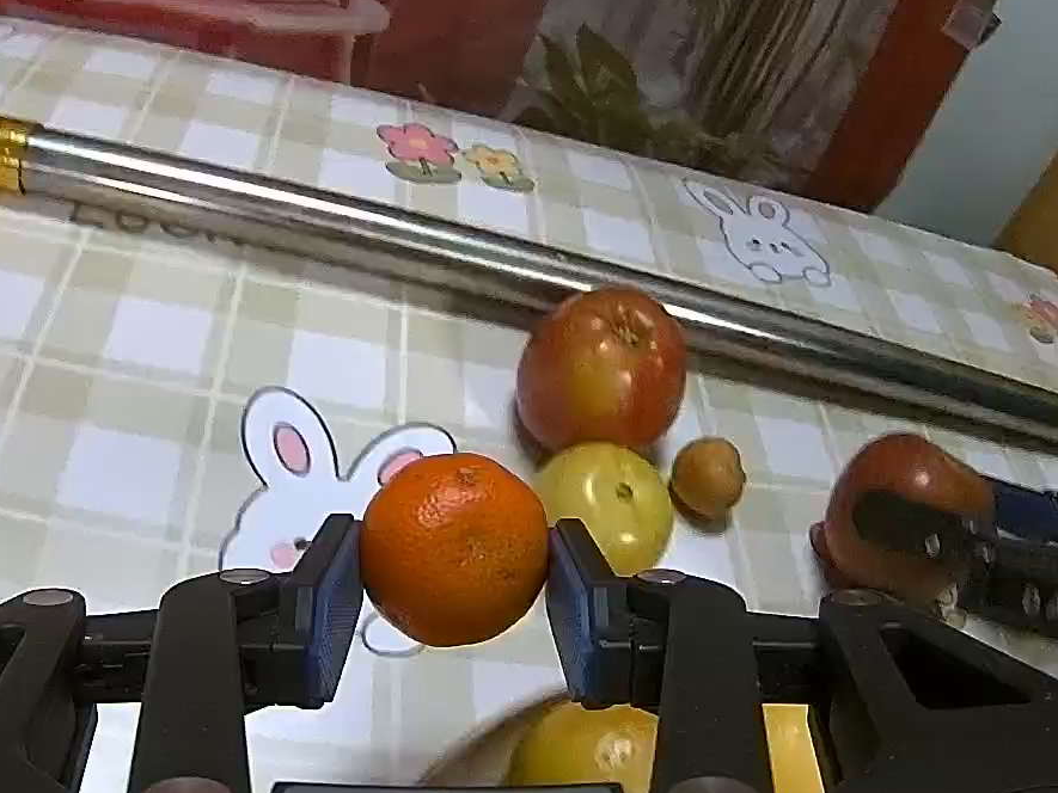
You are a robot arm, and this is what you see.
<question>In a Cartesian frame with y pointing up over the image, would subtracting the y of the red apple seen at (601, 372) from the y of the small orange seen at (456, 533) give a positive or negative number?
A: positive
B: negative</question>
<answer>B</answer>
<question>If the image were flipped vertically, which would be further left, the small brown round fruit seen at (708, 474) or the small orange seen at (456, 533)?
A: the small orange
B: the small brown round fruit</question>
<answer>A</answer>
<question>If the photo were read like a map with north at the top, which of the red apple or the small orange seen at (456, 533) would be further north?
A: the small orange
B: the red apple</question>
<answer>B</answer>
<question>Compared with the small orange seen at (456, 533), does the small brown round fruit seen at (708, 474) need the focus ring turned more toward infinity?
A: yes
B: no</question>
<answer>A</answer>
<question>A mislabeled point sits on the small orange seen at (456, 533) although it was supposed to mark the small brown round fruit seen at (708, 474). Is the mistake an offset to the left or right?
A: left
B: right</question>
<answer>A</answer>
